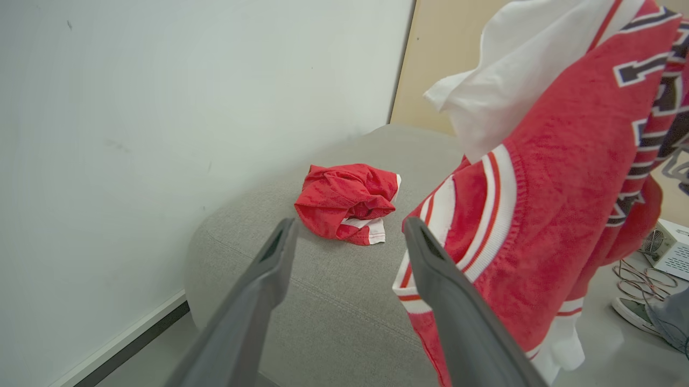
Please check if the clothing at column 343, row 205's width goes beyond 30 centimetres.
nope
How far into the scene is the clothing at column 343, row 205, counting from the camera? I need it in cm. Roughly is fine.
38 centimetres
